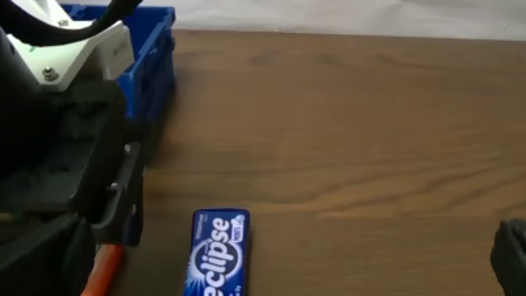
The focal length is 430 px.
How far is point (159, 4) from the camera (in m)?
0.586
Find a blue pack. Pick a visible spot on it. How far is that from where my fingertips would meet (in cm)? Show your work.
Where the fingertips would meet: pixel (298, 219), depth: about 9.9 cm
Blue pack: pixel (216, 271), depth: about 25.6 cm
Forward = object depth - fingertip depth = 25.6 - 9.9 = 15.7 cm
Right of the fingertips: about -4.9 cm
Down from the fingertips: about 7.9 cm
Straight-line distance = sqrt(forward^2 + right^2 + down^2) = sqrt(15.7^2 + (-4.9)^2 + 7.9^2) = 18.2 cm
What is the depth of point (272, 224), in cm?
31.9
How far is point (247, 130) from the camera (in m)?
0.419
